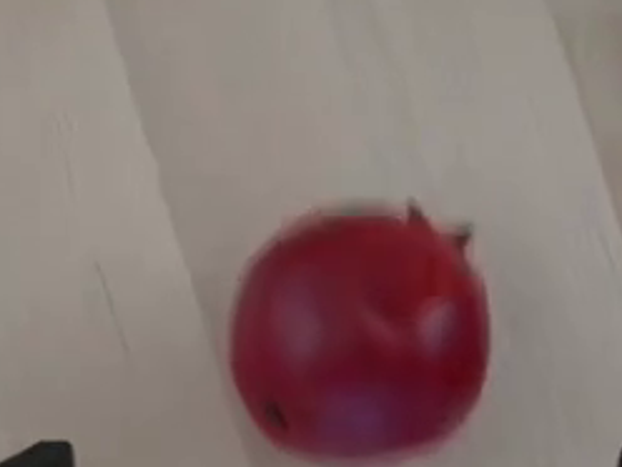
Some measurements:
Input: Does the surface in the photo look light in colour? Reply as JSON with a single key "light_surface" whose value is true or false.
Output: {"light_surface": true}
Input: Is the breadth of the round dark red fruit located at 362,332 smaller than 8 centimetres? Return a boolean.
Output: True
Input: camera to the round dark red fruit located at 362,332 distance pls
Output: The round dark red fruit located at 362,332 sits about 13.7 centimetres away.
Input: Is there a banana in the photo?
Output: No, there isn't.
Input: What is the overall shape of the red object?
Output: It is roughly round, like a ball.
